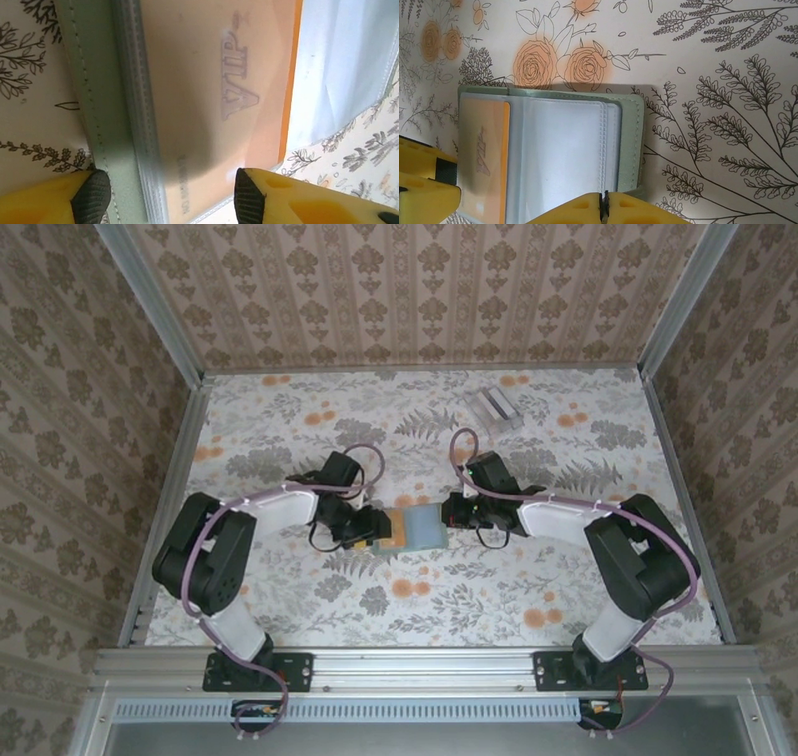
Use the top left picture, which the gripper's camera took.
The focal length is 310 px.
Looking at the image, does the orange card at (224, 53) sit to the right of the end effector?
yes
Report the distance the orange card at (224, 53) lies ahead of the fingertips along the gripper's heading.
Around 0.8 centimeters to go.
